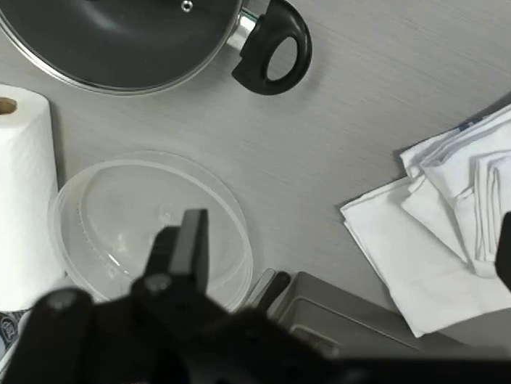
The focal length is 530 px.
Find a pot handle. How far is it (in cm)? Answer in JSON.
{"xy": [281, 25], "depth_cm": 43.3}
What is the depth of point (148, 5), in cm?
46.4
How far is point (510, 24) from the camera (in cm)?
49.6
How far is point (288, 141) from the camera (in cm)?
60.4
